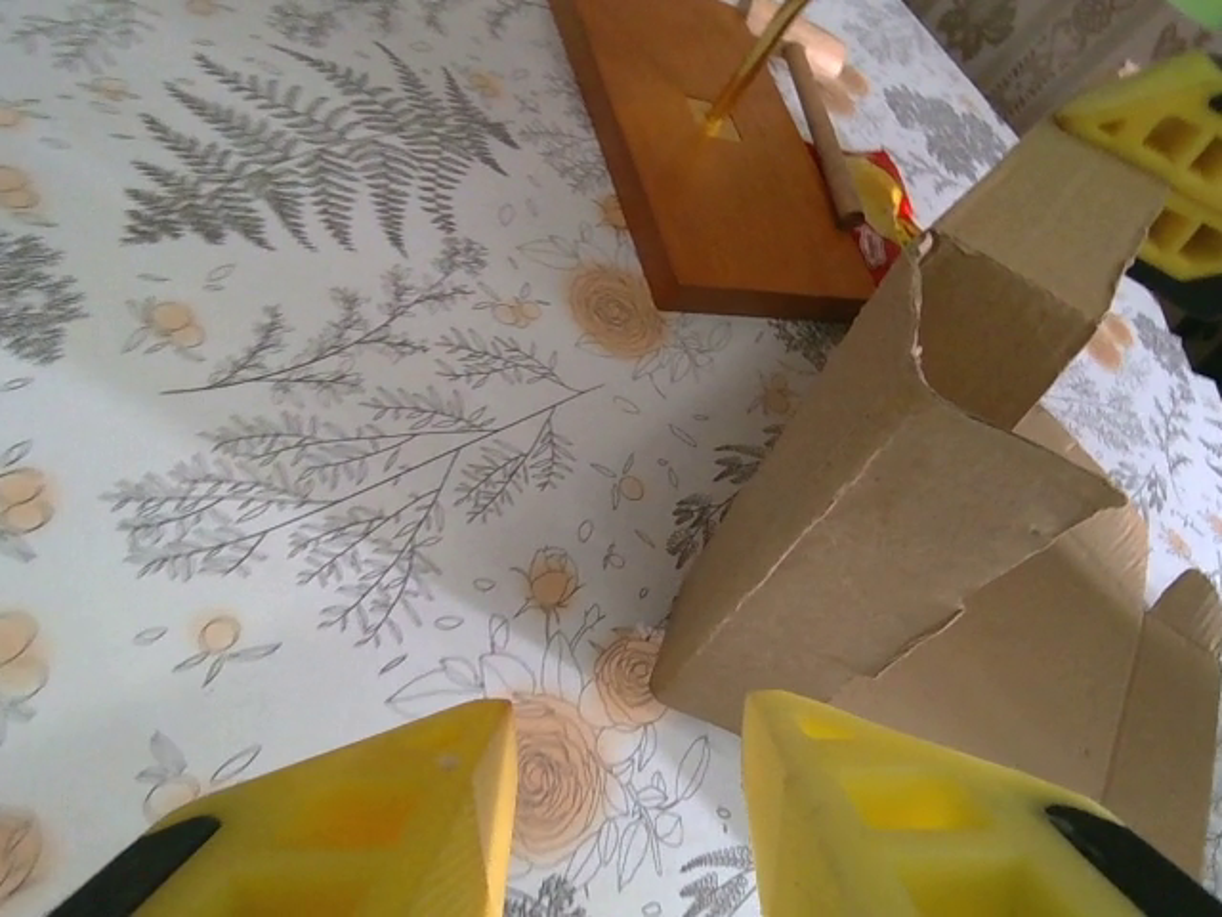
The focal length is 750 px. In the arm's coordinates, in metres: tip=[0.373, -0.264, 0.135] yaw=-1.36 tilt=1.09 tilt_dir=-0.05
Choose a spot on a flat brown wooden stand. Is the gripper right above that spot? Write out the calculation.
Flat brown wooden stand: pixel (707, 172)
Going straight down, the gripper lands at: (424, 835)
Gap right in the picture ≈ 0.087 m
Gap up in the picture ≈ 0.271 m
Picture right, in the arm's axes = (cos(yaw), sin(yaw)) = (cos(-1.36), sin(-1.36)) = (0.209, -0.978)
Picture up, in the arm's axes = (-sin(yaw), cos(yaw)) = (0.978, 0.209)
Move = gap right * picture right + gap up * picture up = 0.087 * (0.209, -0.978) + 0.271 * (0.978, 0.209) = (0.283, -0.028) m
New position = tip + move = (0.373, -0.264) + (0.283, -0.028) = (0.656, -0.292) m
Distance to move = sqrt(0.283^2 + (-0.028)^2) = 0.284 m
Lined up (within 0.02 m)? 0.284 >= 0.02, so no
